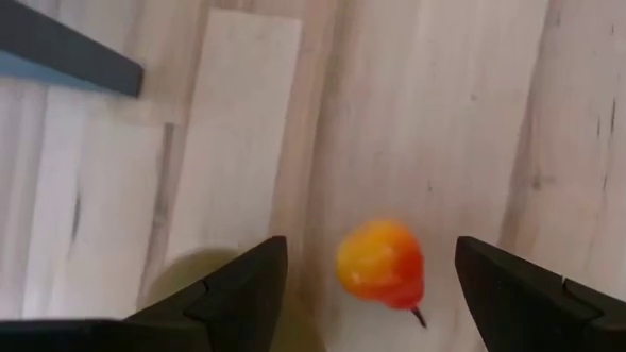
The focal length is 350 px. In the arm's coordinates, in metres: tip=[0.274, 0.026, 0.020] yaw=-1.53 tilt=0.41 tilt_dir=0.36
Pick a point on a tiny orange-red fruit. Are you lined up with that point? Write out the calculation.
Tiny orange-red fruit: pixel (381, 264)
Spot straight below the gripper: (375, 253)
Offset right in the image ≈ 0.002 m
Offset up in the image ≈ -0.003 m
Image right, in the arm's axes = (cos(yaw), sin(yaw)) = (cos(-1.53), sin(-1.53)) = (0.041, -0.999)
Image up, in the arm's axes = (-sin(yaw), cos(yaw)) = (0.999, 0.041)
Move = offset right * image right + offset up * image up = 0.002 * (0.041, -0.999) + (-0.003) * (0.999, 0.041) = (-0.003, -0.002) m
Goal = tip + move = (0.274, 0.026) + (-0.003, -0.002) = (0.271, 0.024) m
Length of the move = sqrt((-0.003)^2 + (-0.002)^2) = 0.004 m
Lined up (within 0.02 m)? 0.004 < 0.02, so yes
